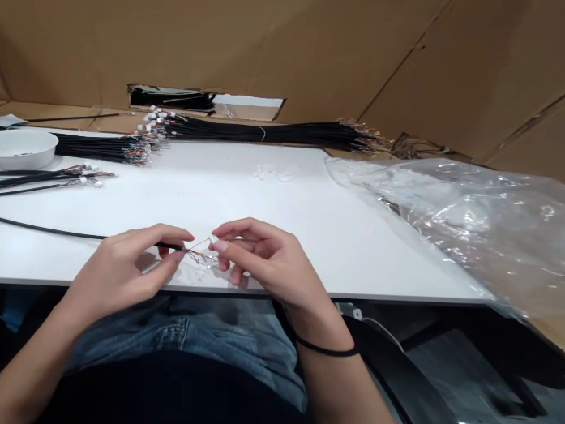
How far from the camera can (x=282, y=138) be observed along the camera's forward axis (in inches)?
24.15

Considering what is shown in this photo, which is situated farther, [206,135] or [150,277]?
[206,135]

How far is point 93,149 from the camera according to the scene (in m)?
0.353

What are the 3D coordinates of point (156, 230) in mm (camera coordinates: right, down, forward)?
(-100, 21, 193)

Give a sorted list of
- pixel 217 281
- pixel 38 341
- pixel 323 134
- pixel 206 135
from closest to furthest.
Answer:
pixel 38 341
pixel 217 281
pixel 206 135
pixel 323 134

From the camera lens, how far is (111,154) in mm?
365

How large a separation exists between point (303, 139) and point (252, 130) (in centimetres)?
12.5

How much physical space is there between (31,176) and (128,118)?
0.343 metres

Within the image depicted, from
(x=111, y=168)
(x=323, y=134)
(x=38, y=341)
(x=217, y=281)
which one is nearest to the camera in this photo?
(x=38, y=341)

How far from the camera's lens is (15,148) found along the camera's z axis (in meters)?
0.244

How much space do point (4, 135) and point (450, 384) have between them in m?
1.566

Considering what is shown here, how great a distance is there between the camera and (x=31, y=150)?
258 mm

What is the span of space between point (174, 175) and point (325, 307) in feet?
1.009

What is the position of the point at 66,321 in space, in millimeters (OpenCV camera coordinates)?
(-161, 116, 160)

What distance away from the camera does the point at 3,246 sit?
185 mm

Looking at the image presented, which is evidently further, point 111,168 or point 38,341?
point 111,168

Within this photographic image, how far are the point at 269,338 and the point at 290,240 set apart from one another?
0.219m

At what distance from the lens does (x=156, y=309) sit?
0.328 metres

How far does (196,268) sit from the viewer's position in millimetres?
260

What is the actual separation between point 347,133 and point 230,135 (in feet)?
0.903

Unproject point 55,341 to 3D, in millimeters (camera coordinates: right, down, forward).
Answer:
(-168, 137, 157)

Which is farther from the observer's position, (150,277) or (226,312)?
(226,312)

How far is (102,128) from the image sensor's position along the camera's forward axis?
0.445m
